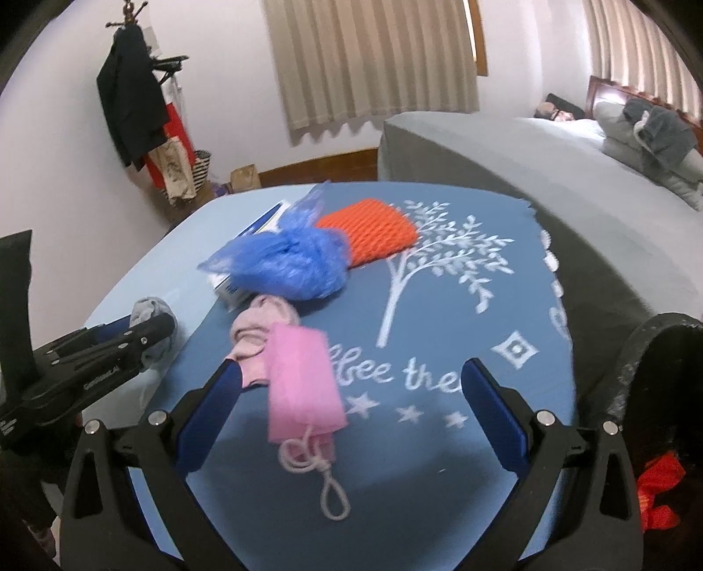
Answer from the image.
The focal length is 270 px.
How much distance separates the camera from the surface at (x=401, y=499), in millimetres? No need to be exact. -> 105
Which lies at a shorter distance from the camera: the surface at (x=382, y=381) or the surface at (x=415, y=500)? -> surface at (x=415, y=500)
Quick one: the surface at (x=462, y=213) nearer the lens than the surface at (x=497, y=128)? Answer yes or no. -> Yes
